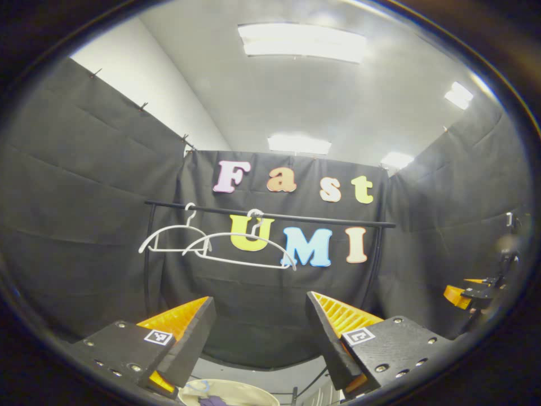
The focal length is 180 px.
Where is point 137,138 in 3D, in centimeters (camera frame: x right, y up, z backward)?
(-95.0, 54.0, -96.5)

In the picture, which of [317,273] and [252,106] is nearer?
[317,273]

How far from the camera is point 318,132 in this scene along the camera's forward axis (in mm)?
2960

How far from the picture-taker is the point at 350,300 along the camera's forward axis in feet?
3.29

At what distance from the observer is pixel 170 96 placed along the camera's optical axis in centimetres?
135.2

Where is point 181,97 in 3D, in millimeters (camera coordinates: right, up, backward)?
(-1006, 1407, -1564)

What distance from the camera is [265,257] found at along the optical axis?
117.6 cm

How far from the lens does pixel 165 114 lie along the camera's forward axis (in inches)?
53.40

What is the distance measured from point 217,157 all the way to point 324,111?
1.91 metres

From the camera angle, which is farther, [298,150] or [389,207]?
[298,150]

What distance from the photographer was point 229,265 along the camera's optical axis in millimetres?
1126

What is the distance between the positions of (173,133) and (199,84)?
3.775ft

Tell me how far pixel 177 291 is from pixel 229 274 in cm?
41.3

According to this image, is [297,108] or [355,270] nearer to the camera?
[355,270]

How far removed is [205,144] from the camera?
2416 millimetres

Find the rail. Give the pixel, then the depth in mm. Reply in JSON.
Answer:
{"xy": [271, 216], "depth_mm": 547}

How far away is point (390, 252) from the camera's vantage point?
1.02 metres

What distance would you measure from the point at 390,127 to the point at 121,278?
3902mm
